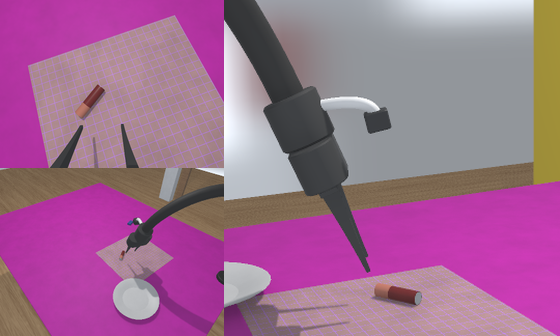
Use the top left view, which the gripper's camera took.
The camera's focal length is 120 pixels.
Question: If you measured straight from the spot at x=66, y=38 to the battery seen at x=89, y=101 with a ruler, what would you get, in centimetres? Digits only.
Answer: 15.6

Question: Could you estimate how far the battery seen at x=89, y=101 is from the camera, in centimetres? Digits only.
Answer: 21.3

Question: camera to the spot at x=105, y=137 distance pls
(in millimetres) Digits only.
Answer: 216

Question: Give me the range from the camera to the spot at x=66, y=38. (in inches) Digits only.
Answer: 10.4

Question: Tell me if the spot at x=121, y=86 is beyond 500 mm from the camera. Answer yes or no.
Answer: No.

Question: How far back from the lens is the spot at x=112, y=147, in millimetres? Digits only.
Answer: 212

